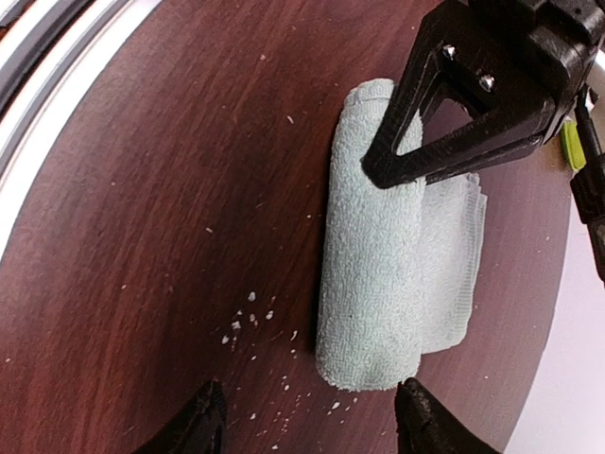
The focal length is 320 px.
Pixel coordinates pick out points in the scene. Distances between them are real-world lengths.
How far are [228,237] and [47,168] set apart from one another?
0.081 meters

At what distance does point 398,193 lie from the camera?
0.132 meters

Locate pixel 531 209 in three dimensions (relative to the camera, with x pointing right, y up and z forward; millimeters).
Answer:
(293, 20, 348)

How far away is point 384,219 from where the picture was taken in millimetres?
131

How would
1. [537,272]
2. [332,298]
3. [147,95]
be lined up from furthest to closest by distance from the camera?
[537,272] > [332,298] > [147,95]

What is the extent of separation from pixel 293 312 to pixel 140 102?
11.7cm

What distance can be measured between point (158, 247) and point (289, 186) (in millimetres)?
66

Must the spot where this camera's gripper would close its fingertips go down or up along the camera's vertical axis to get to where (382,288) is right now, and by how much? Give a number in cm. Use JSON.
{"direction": "up", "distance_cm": 2.8}

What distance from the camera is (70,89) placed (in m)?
0.093

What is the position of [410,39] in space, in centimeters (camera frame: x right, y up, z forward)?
(7.6, 13.7, 20.1)

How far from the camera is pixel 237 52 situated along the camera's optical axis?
13.2cm

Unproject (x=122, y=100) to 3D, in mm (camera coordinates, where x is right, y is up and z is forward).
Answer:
(-73, 49, 106)

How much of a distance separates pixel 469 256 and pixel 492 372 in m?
0.190

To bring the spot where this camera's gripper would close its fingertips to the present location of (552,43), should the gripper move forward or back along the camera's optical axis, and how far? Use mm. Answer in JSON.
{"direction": "back", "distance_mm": 19}

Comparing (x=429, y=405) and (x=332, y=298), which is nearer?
(x=429, y=405)

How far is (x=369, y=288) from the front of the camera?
130 mm

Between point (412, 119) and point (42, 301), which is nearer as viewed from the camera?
point (42, 301)

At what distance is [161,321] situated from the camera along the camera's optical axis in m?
0.118

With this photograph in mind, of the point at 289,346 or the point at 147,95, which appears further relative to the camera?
the point at 289,346

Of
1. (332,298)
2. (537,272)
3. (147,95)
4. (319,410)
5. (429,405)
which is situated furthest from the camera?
(537,272)

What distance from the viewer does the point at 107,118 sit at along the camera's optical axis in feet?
0.338

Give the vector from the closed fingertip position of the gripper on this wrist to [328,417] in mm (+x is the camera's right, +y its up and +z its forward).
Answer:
(11, -60, 75)

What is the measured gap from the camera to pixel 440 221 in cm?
19.5

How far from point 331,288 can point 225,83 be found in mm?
102

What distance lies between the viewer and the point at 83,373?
98 millimetres

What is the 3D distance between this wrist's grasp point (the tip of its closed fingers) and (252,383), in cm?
6.0

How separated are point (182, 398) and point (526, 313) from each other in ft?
1.403
